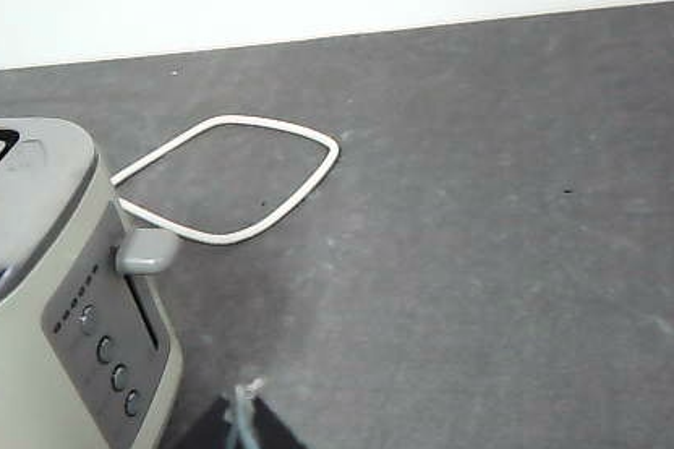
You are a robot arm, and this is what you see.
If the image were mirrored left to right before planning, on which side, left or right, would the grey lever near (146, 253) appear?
right

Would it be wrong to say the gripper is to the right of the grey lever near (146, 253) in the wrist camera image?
no

